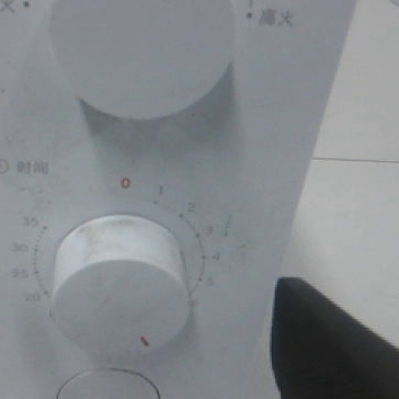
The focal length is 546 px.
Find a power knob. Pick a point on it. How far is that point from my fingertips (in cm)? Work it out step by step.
Where the fingertips would meet: pixel (125, 314), depth ≈ 12.0 cm
Power knob: pixel (145, 24), depth ≈ 10.6 cm
Forward = object depth - fingertip depth = 10.6 - 12.0 = -1.4 cm
Right of the fingertips ≈ 0.4 cm
Down from the fingertips ≈ -6.0 cm
Straight-line distance = sqrt(forward^2 + right^2 + down^2) = sqrt((-1.4)^2 + 0.4^2 + (-6.0)^2) = 6.2 cm
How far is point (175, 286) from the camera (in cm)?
14.0
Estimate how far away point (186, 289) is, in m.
0.143
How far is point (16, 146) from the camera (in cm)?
13.8
